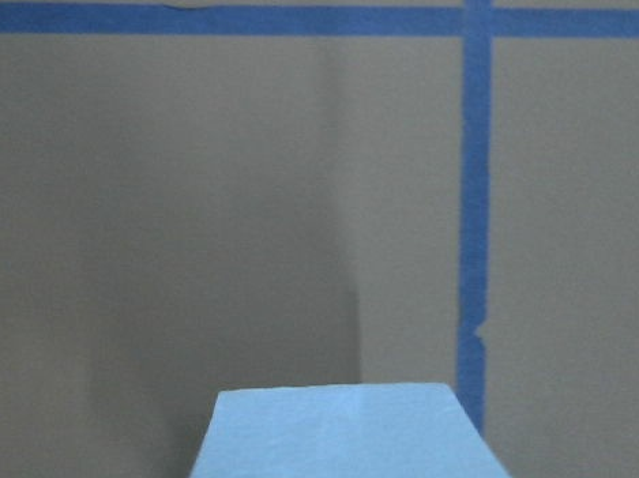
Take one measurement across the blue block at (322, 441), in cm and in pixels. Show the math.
Physical size ≈ 6.2 cm
Endpoints: (203, 441), (482, 441)
Size in the image = 482 − 203 = 279 px
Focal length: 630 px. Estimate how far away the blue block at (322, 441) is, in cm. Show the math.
Distance = focal length × physical size ÷ size in the image = 630 × 6.2 ÷ 279 = 14.0 cm
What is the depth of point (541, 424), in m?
0.21
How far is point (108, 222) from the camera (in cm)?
20.2
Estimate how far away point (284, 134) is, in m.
0.20
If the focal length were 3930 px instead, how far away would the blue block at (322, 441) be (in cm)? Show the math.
Distance = focal length × physical size ÷ size in the image = 3930 × 6.2 ÷ 279 = 87.3 cm
